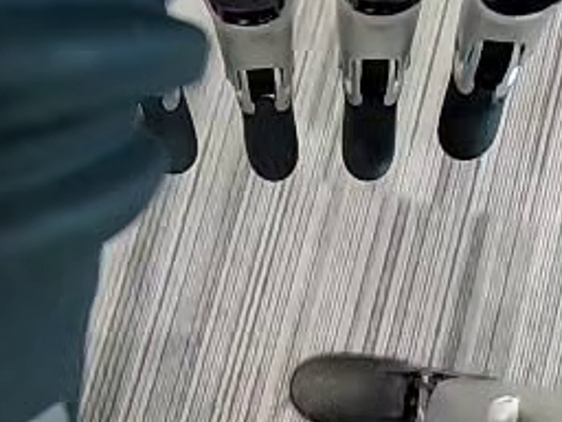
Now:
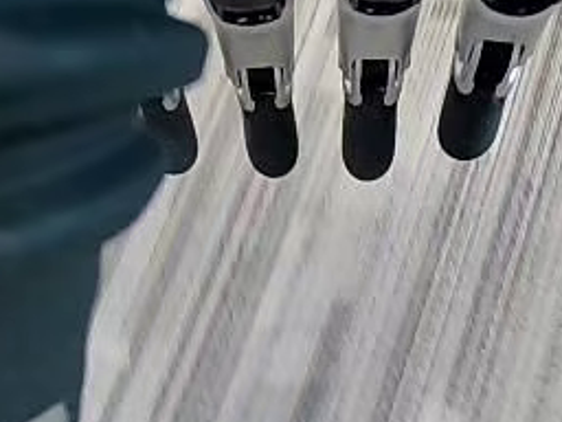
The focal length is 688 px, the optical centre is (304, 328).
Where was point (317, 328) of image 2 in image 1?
out of view
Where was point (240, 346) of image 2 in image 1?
hidden
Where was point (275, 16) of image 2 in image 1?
on the gripper
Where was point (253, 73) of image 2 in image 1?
on the gripper
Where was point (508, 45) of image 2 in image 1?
on the gripper
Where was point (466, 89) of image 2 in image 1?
on the gripper
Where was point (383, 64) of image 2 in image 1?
on the gripper
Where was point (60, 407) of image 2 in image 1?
on the gripper
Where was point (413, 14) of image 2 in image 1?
on the gripper
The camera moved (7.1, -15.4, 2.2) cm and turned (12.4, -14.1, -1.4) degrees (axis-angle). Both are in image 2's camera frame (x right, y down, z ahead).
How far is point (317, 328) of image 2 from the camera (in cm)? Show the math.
Match in image 1: out of view, so can't triangulate
Depth by eye ≈ 64.2 cm
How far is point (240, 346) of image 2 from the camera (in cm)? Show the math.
Match in image 1: hidden, so can't triangulate
Depth by eye ≈ 66.4 cm
